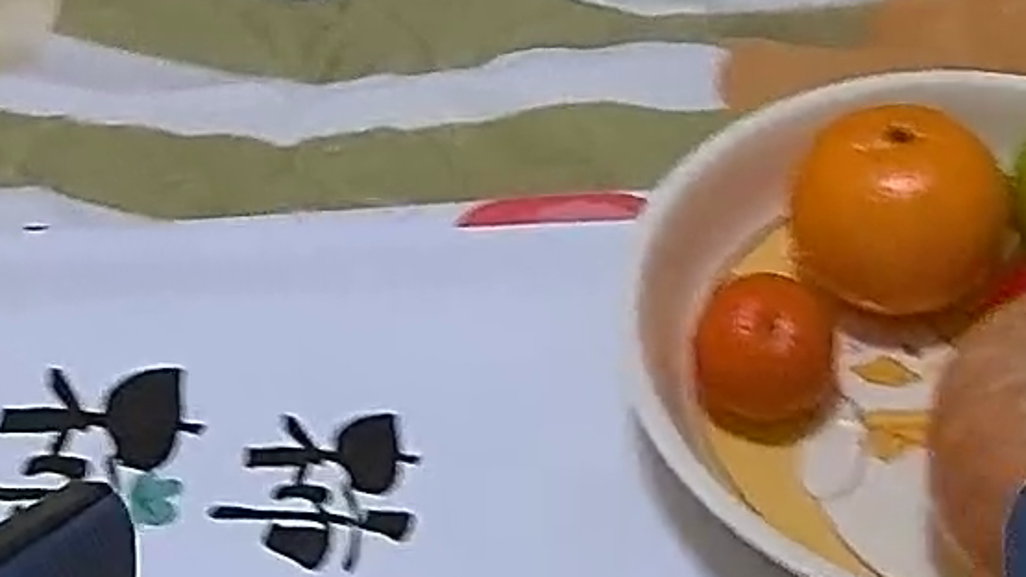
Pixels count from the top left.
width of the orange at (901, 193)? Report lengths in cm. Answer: 6.1
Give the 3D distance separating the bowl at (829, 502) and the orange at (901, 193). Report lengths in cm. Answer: 8.4
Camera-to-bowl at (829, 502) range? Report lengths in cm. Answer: 33.1
